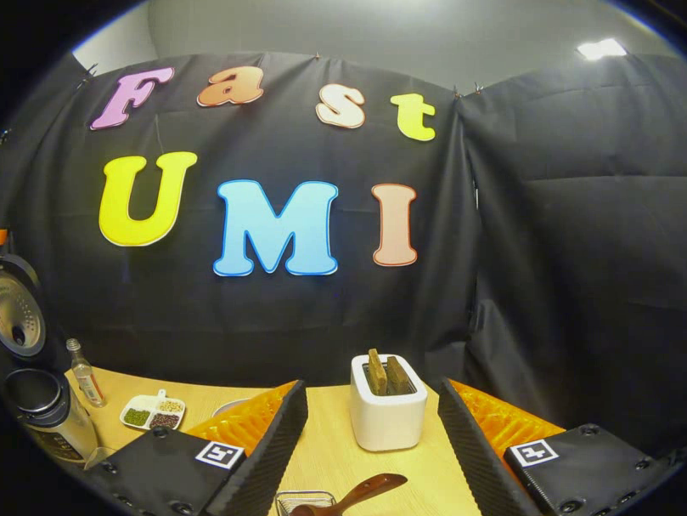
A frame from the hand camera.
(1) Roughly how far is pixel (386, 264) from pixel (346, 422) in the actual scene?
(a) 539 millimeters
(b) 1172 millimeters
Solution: (a) 539 millimeters
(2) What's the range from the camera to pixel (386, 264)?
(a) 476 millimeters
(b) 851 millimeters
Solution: (b) 851 millimeters
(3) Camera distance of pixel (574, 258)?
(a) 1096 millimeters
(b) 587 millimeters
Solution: (b) 587 millimeters
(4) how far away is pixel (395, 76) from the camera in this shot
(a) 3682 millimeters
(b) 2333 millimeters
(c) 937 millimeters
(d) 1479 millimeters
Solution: (c) 937 millimeters
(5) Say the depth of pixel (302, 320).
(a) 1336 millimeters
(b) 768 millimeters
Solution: (b) 768 millimeters
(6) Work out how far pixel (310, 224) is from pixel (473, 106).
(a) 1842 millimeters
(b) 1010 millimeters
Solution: (b) 1010 millimeters
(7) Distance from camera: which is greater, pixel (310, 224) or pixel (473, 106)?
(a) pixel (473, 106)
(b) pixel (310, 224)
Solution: (a) pixel (473, 106)
